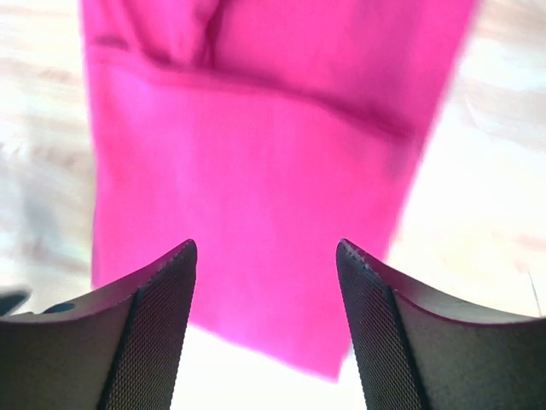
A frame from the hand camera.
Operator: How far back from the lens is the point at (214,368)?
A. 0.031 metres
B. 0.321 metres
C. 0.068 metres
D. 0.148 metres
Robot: B.
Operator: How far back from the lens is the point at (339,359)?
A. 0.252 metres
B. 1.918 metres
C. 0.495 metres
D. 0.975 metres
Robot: A.
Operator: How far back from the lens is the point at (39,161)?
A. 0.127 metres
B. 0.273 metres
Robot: B.
